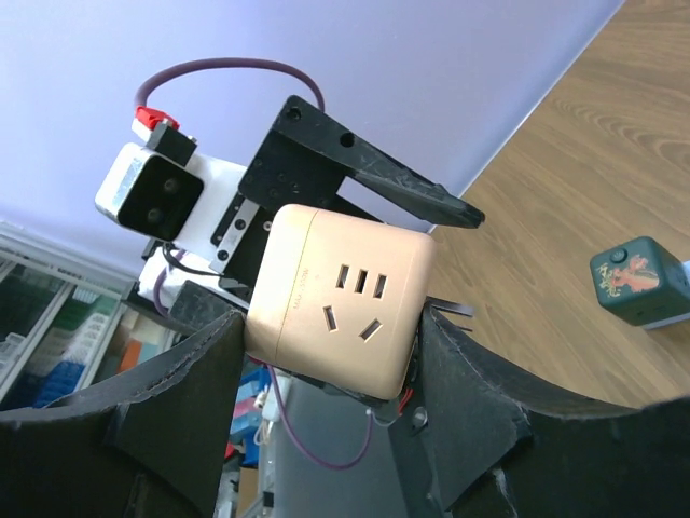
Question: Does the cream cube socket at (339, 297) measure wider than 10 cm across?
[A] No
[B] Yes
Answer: A

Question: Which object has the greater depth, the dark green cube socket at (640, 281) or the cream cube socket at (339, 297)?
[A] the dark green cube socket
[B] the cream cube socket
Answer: A

